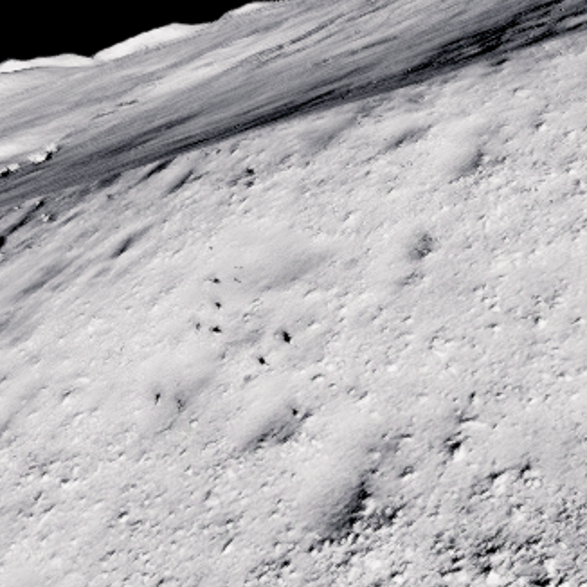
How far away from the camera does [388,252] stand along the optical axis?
588 cm

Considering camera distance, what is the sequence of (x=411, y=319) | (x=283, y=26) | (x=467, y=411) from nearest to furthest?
(x=467, y=411), (x=411, y=319), (x=283, y=26)

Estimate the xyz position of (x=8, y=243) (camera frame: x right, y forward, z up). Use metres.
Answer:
(-4.87, 10.44, 0.78)

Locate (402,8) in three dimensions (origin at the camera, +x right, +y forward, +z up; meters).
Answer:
(3.90, 21.39, 9.85)

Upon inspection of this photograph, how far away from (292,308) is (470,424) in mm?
2346

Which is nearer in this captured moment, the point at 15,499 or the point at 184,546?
the point at 184,546

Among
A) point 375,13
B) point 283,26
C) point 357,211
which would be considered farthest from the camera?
point 283,26

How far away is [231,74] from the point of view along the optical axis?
22.6 m

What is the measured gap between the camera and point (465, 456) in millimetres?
3795

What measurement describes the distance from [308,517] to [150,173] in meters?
6.90

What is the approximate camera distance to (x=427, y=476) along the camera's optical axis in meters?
3.79

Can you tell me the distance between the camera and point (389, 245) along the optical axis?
5949mm

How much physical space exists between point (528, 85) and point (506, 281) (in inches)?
144

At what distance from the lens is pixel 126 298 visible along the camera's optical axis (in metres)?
6.95

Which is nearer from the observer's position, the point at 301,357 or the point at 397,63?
the point at 301,357

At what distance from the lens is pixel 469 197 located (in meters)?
6.05

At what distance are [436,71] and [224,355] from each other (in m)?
6.38

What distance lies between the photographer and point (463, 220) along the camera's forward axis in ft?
19.1

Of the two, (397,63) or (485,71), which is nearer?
(485,71)

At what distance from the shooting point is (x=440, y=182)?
21.0ft

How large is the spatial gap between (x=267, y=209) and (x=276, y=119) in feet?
10.6

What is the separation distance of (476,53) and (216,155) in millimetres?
5009

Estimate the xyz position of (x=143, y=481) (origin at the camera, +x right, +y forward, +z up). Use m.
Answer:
(-1.27, 4.84, -1.62)
